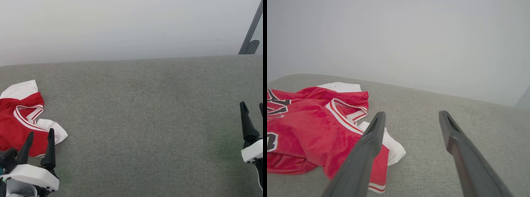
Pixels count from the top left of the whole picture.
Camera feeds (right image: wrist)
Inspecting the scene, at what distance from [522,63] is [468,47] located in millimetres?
281

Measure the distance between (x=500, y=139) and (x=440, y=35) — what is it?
36.3 centimetres

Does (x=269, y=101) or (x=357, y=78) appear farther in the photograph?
(x=357, y=78)

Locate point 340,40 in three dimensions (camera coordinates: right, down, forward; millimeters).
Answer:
(-196, -198, 471)

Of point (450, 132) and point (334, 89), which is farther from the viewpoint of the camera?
point (334, 89)

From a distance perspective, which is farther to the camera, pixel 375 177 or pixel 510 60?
pixel 510 60

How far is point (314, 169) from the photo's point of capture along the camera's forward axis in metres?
0.20

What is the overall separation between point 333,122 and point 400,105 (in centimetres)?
17.7

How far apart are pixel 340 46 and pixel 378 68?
147 mm

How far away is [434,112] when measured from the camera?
346 mm

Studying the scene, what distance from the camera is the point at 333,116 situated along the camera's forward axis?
219mm

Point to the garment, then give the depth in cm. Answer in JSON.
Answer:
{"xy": [293, 128], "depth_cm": 17.4}

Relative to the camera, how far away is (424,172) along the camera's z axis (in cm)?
21.4

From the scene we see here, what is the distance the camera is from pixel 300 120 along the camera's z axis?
0.19 m

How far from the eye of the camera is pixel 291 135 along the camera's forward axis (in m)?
0.18

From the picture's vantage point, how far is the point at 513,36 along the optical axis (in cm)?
45.8

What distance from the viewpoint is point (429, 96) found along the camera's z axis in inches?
16.19

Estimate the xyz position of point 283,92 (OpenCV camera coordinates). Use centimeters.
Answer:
(-21.8, -1.2, 27.3)
